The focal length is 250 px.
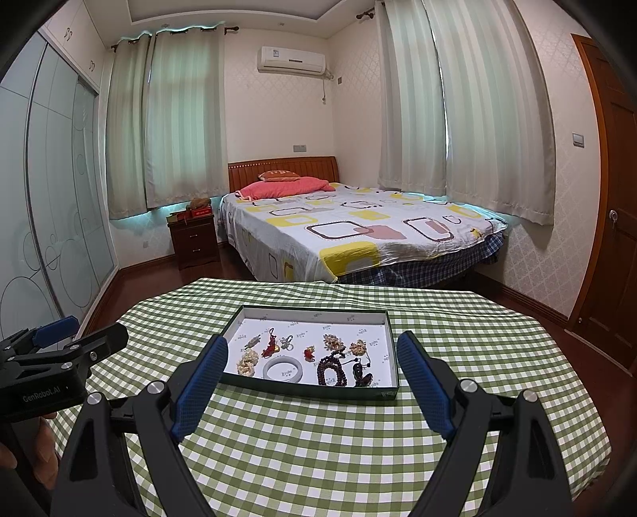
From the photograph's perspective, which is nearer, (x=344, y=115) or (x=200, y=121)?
(x=200, y=121)

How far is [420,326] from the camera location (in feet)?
1.589

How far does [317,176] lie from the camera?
9.285 ft

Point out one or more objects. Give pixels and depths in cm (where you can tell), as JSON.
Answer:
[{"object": "dark pendant", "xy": [360, 376], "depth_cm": 37.1}, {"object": "red tasselled charm", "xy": [271, 346], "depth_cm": 45.8}, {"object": "dark nightstand", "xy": [193, 239], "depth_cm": 211.2}, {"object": "pale bangle", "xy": [283, 370]}, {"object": "bed", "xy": [358, 235], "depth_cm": 89.9}, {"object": "small red ornament", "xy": [309, 352], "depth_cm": 43.6}]

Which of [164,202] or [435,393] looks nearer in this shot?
[435,393]

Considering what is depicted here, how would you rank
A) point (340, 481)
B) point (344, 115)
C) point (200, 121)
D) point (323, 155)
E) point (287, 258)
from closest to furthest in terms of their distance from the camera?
1. point (340, 481)
2. point (287, 258)
3. point (200, 121)
4. point (344, 115)
5. point (323, 155)

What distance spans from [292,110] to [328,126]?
534 millimetres

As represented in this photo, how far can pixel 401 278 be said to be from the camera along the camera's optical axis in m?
0.896

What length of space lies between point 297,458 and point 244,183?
2.601 m

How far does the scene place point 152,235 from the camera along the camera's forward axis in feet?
7.226

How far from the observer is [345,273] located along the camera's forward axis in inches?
30.43

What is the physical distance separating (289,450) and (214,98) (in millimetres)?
2752

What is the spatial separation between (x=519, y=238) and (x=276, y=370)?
5.629ft

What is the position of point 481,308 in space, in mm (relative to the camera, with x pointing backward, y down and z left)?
(-538, 97, -461)

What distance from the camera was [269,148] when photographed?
2.511 meters

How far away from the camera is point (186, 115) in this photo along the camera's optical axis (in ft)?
6.070

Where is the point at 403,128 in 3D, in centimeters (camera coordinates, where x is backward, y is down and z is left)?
(-169.7, -122.1, -78.0)

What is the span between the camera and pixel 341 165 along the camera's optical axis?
2.838 meters
